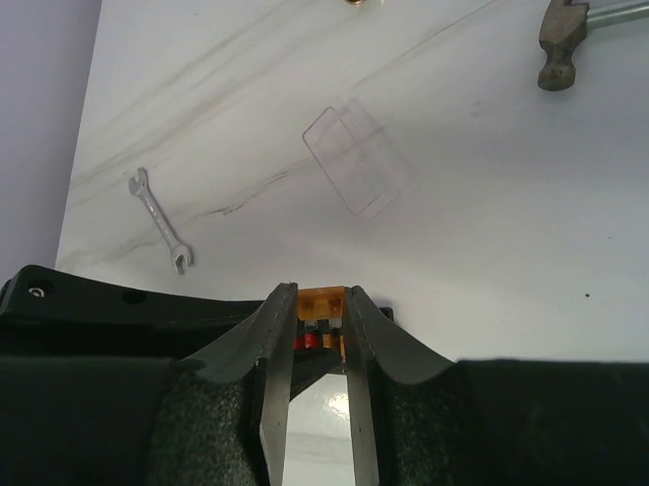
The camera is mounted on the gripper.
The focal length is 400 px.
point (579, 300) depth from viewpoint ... 23.9 cm
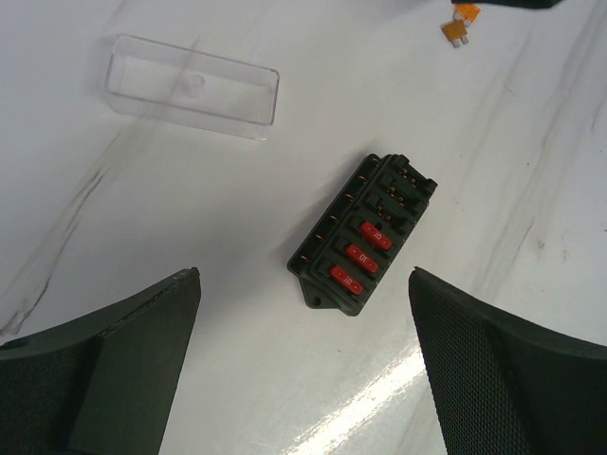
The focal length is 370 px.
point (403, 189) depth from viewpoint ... 22.3 cm
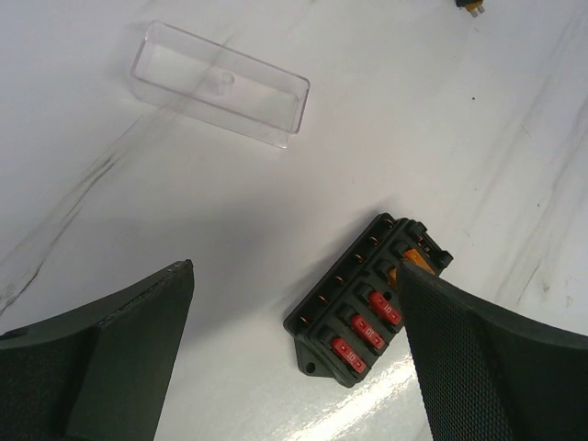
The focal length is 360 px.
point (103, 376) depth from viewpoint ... 8.0 cm
